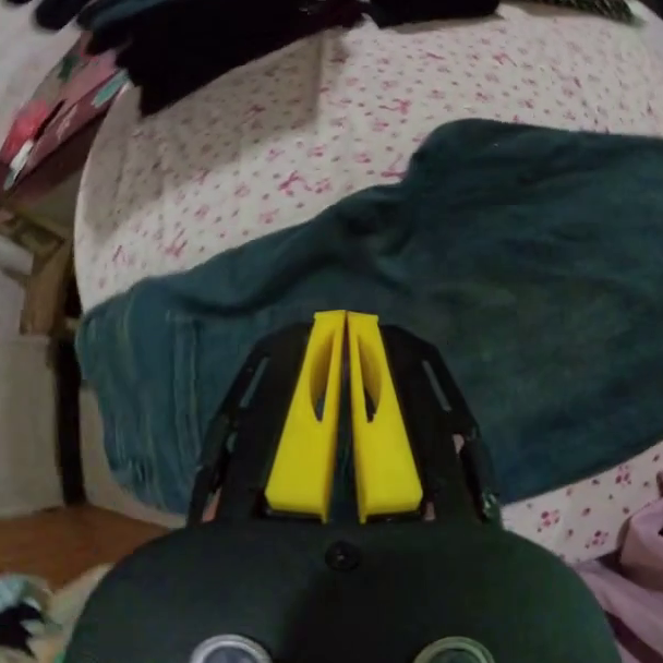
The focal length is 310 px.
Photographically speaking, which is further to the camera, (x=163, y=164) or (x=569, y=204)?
(x=163, y=164)

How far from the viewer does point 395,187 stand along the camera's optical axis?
0.217m

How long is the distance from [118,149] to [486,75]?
54.4 centimetres

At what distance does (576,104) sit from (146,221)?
0.514 meters

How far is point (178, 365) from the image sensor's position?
0.223 meters

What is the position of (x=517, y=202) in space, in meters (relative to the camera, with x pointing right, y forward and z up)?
(0.144, 0.198, 0.099)

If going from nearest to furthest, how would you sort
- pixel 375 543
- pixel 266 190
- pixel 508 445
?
pixel 375 543, pixel 508 445, pixel 266 190

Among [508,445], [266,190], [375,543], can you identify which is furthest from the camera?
[266,190]

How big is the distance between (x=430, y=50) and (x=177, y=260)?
386mm

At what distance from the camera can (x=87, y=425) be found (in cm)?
139.8

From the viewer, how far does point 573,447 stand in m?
0.162

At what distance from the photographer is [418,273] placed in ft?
0.695

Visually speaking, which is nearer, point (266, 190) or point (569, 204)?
point (569, 204)

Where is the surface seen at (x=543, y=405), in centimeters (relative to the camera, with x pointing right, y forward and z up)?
(14.2, 17.4, -5.1)

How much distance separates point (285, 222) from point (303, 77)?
0.713 feet

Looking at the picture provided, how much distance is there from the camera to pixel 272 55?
1.073 feet

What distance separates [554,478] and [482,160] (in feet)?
0.800

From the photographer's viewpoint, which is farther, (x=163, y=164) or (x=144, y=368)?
(x=163, y=164)

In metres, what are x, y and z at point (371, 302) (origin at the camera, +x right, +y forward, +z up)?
(0.028, 0.216, 0.021)

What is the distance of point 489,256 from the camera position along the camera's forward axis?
20.1 cm

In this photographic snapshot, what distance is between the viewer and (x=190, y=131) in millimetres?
331

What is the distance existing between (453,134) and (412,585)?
27.0 centimetres

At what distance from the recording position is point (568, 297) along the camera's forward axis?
18.0 cm
